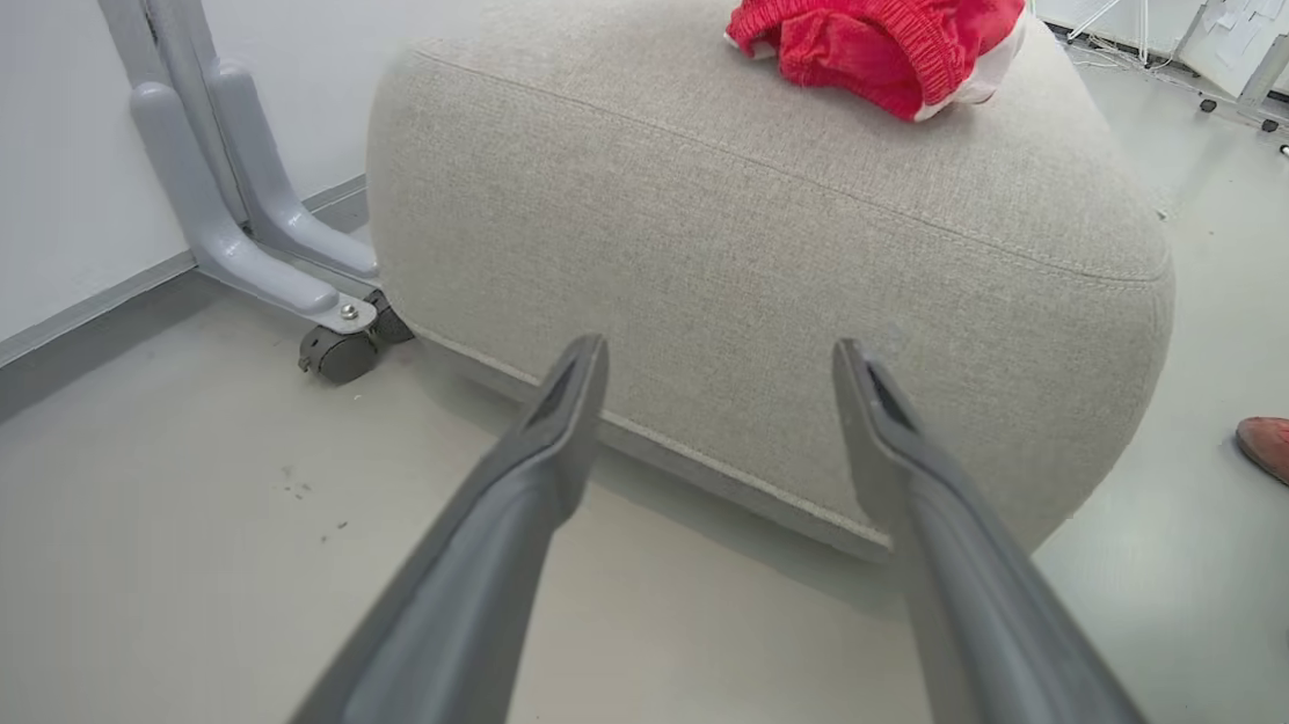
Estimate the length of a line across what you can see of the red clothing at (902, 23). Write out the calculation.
Actual size ~ 16.0 cm
Opposite edges: (730, 23), (1016, 23)
Size in the image = 1016 - 730 = 286 px
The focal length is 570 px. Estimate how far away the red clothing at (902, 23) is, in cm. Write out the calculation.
Depth = focal length * actual size / size in the image = 570 * 16.0 / 286 = 31.9 cm
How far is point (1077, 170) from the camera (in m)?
0.328
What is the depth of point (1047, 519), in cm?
35.5
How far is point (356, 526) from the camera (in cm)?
43.9
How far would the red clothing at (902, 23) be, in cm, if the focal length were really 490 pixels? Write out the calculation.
Depth = focal length * actual size / size in the image = 490 * 16.0 / 286 = 27.4 cm
